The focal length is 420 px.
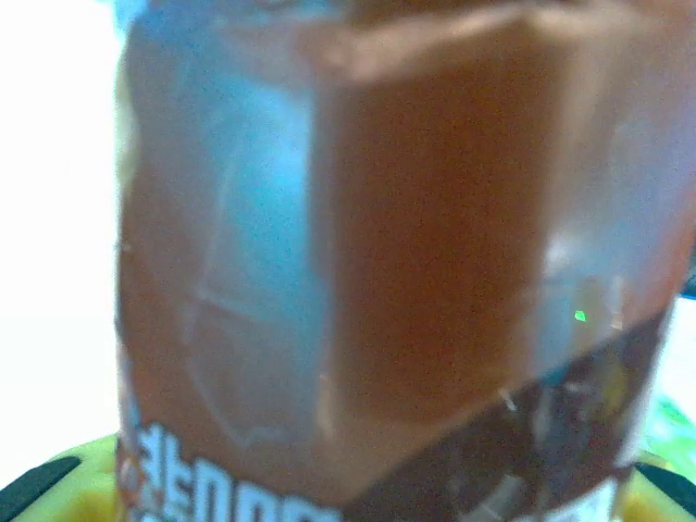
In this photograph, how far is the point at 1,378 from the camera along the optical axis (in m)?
0.29

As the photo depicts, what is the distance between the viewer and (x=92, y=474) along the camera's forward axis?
0.204 feet

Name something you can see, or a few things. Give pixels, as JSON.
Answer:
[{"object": "brown-labelled bottle", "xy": [413, 250]}]
